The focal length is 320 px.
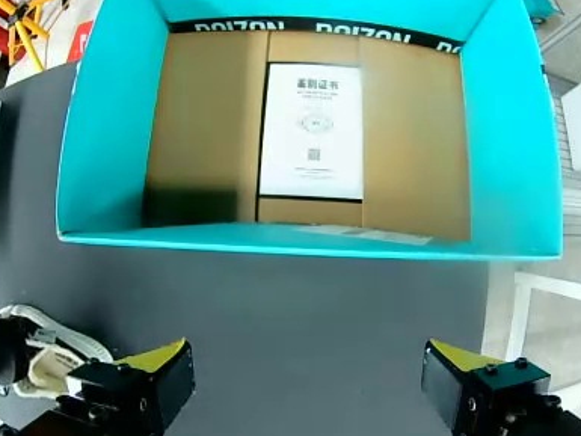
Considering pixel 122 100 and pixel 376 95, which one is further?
pixel 376 95

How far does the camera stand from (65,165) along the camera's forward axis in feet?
0.680

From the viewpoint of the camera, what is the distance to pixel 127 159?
0.308 metres

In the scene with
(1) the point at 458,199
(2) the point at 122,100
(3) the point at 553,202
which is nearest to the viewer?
(3) the point at 553,202

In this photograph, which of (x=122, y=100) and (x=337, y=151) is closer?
(x=122, y=100)

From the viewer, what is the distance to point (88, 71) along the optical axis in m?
0.217

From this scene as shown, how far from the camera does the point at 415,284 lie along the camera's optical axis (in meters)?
0.340

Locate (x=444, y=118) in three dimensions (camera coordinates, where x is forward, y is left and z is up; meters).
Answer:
(0.342, -0.184, 0.124)

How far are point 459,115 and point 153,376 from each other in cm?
40.1

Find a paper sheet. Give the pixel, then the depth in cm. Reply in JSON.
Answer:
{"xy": [313, 127], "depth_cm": 35.1}

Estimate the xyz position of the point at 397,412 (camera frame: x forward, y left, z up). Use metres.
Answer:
(0.334, -0.134, -0.247)

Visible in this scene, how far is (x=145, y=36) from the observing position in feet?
0.985

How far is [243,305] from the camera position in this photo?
1.145 ft

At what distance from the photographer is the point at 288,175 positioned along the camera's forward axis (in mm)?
349

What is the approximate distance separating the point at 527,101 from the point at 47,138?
0.610 metres

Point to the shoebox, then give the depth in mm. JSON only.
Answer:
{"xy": [498, 104], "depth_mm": 268}

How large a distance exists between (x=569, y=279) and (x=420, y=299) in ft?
3.908

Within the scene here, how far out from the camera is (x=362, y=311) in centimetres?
34.2

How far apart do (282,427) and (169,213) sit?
0.299 m
